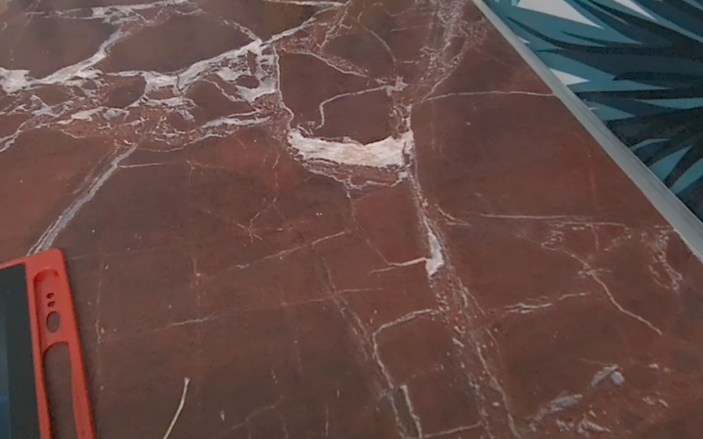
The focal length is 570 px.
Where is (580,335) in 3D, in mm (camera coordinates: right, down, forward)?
(86, 40, 239)

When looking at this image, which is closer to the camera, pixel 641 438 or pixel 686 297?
pixel 641 438

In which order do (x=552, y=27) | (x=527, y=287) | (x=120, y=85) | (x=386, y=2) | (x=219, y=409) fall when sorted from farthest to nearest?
(x=552, y=27), (x=386, y=2), (x=120, y=85), (x=527, y=287), (x=219, y=409)

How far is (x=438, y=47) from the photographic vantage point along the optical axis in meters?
0.359

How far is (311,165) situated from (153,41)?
14.3 cm

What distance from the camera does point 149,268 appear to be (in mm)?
234

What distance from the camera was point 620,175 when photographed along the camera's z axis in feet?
0.983

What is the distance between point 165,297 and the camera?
0.226m

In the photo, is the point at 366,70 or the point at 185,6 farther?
the point at 185,6

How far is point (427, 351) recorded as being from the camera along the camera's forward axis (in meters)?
0.226

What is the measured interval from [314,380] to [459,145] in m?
0.145

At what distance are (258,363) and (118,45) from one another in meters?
0.221

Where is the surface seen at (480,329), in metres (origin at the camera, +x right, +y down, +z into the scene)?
(0.048, 0.039, 0.235)

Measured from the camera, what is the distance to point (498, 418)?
0.214 meters

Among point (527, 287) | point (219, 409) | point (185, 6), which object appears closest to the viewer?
point (219, 409)

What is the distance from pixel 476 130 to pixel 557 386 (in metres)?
0.134

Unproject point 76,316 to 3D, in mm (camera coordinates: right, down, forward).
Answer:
(-110, 35, 216)

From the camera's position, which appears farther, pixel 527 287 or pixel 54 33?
pixel 54 33

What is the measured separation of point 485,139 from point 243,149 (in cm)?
12.7

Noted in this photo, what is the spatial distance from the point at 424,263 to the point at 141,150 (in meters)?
0.149

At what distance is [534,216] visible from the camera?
276 millimetres

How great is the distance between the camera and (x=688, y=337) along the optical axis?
0.244 metres

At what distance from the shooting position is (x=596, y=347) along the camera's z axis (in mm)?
236
